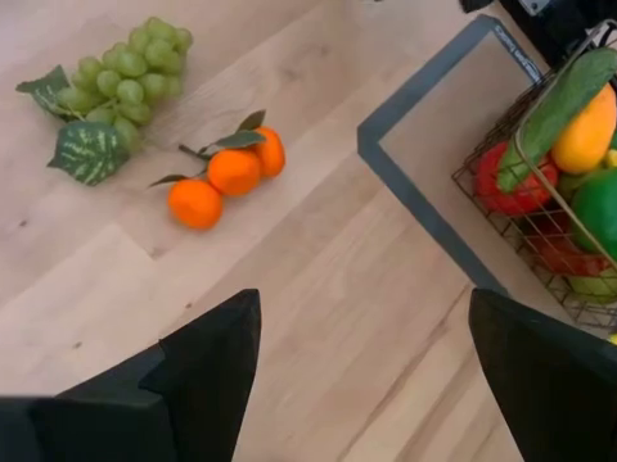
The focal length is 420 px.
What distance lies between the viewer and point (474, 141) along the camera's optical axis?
478mm

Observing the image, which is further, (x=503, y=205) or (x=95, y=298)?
(x=503, y=205)

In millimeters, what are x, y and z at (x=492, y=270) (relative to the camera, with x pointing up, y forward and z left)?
(-44, 455, -206)

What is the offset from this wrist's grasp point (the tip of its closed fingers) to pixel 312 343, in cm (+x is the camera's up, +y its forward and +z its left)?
(-8.2, 26.8, 1.0)

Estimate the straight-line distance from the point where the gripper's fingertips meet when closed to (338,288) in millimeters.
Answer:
287

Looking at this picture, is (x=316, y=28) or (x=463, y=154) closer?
(x=316, y=28)

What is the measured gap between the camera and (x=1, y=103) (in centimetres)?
33.1

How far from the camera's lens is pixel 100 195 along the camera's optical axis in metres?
0.342

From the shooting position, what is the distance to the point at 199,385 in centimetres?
6.9

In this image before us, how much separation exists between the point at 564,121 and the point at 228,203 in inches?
12.31

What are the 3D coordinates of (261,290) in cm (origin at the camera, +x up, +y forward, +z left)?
(-5.3, 37.0, 4.1)

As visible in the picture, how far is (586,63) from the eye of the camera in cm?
36.6

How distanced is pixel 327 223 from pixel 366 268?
0.059 metres

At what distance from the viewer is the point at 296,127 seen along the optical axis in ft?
1.341

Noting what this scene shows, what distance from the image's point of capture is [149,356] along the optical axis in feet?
0.229

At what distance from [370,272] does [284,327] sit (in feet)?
0.330

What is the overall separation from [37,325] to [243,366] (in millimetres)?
293

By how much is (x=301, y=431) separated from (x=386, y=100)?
0.340 meters

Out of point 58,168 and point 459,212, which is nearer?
point 58,168

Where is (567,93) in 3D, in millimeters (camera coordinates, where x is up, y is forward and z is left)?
(125, 364, -234)

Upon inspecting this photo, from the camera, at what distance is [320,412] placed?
36.8cm

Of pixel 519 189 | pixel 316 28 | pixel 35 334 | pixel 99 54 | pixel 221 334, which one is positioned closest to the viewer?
pixel 221 334

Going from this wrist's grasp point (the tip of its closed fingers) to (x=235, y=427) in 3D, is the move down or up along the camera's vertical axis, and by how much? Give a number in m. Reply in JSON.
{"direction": "down", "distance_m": 0.021}

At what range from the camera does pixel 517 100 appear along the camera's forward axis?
50.0 centimetres

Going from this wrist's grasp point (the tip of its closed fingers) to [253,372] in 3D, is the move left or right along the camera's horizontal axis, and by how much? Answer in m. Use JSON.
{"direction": "left", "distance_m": 0.028}

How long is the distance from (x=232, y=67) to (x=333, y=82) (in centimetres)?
10.4

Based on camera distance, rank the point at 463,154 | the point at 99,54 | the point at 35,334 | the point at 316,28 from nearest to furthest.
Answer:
1. the point at 35,334
2. the point at 99,54
3. the point at 316,28
4. the point at 463,154
